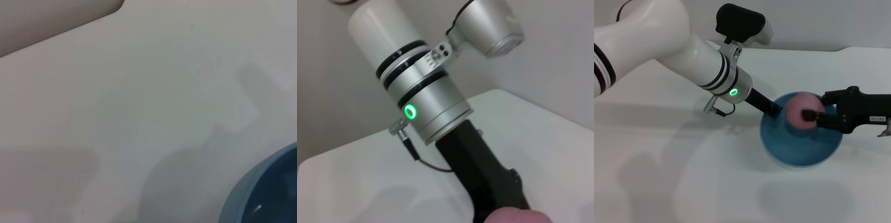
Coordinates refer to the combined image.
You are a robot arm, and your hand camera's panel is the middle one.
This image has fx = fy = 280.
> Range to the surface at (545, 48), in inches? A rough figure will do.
The depth is 24 in.
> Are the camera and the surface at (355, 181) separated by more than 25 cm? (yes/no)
Yes.
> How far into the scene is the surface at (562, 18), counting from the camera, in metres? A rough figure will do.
0.54 m or so.
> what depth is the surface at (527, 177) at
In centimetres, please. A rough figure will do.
Roughly 50 cm from the viewpoint.
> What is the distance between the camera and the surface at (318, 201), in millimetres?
Approximately 583 mm.
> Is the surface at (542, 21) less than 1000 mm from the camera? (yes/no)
Yes.
